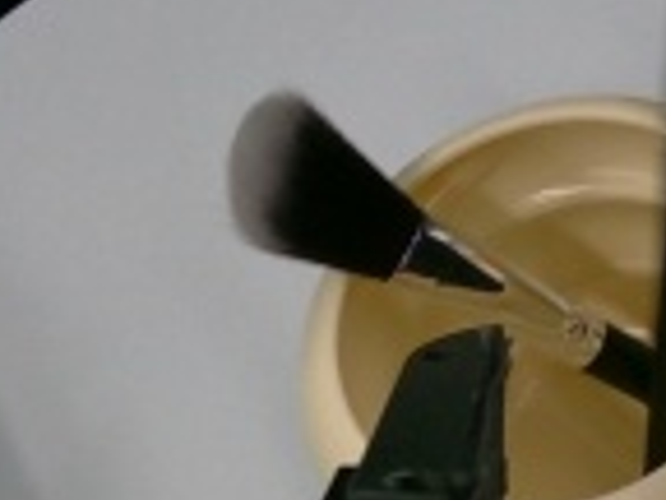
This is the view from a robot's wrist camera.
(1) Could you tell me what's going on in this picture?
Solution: A soft-bristled brush with a dark handle is held over a round, cream-coloured container on a pale grey surface, with dark gripper parts in view.
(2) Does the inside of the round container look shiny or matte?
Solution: Shiny
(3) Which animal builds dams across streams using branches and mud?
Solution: Beavers build dams across streams using branches and mud.
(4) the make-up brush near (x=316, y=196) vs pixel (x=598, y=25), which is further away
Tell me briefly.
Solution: Pixel (x=598, y=25), it's more distant.
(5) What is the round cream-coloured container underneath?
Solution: The brush and a dark gripper finger
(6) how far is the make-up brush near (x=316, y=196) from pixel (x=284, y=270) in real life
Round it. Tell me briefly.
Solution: 0.16 meters or so.
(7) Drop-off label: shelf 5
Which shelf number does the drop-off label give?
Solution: The drop-off label gives shelf 5.
